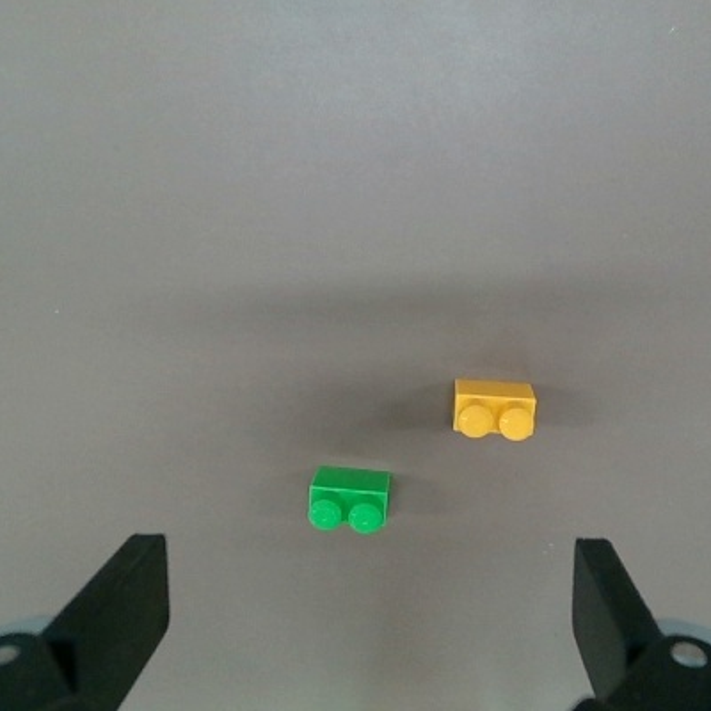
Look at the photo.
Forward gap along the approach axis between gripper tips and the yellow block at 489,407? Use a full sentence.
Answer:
Depth-wise, along the approach, the yellow block at 489,407 lies in front of the fingers by 36.1 centimetres.
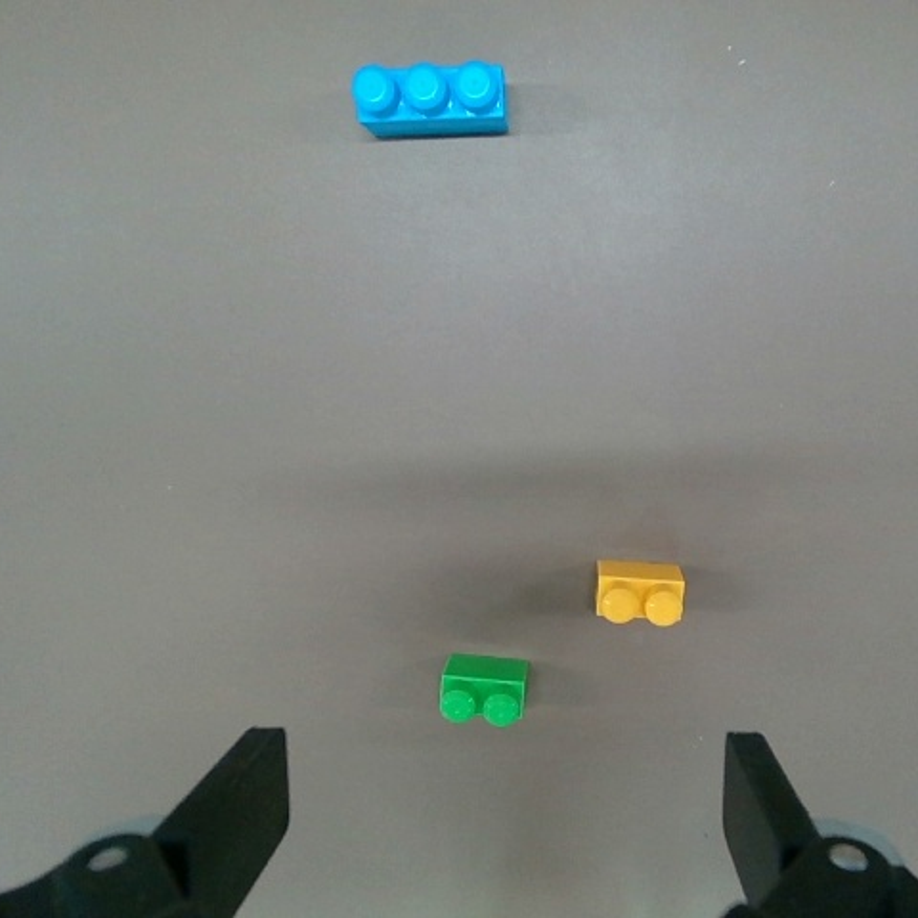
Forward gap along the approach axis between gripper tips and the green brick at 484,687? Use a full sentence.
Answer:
Depth-wise, along the approach, the green brick at 484,687 lies in front of the fingers by 37.5 centimetres.
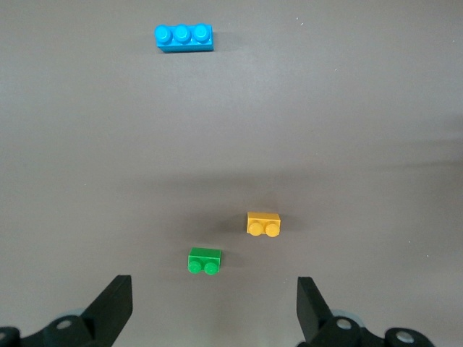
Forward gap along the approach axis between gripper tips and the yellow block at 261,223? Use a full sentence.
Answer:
Depth-wise, along the approach, the yellow block at 261,223 lies in front of the fingers by 36.3 centimetres.
